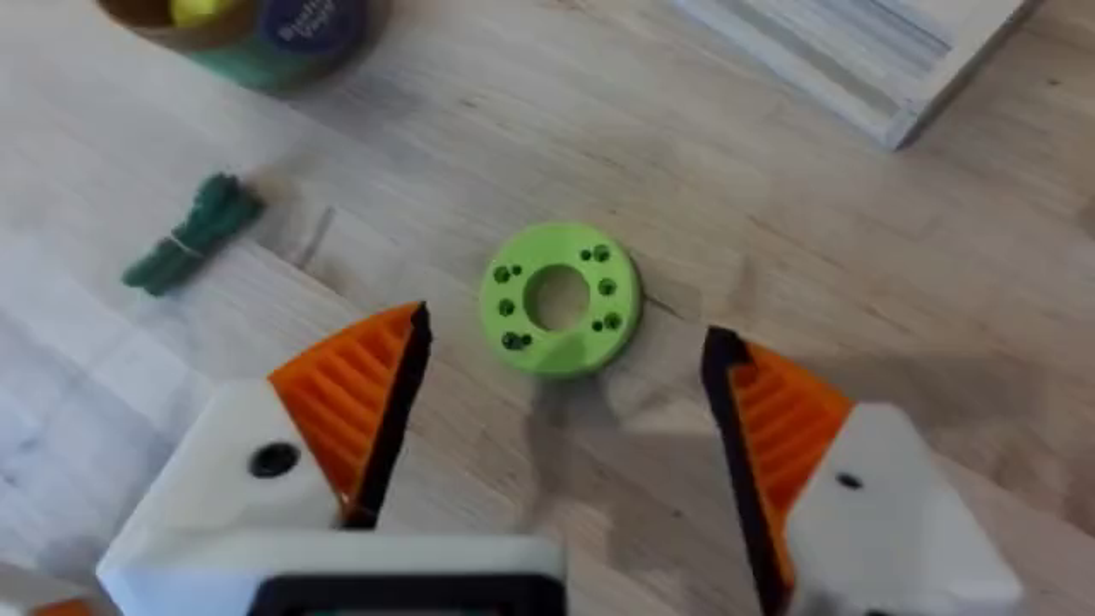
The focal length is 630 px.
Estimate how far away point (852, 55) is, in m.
0.33
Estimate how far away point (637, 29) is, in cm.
38.1
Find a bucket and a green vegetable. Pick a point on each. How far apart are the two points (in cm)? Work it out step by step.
Bucket: at (257, 35), depth ≈ 35.6 cm
Green vegetable: at (189, 231), depth ≈ 40.6 cm
Difference across the image ≈ 12.7 cm
Depth difference = 40.6 - 35.6 = 5.0 cm
Straight-line distance = sqrt(difference across the image^2 + depth difference^2) = sqrt(12.7^2 + 5.0^2) = 13.6 cm
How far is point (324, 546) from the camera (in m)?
0.12
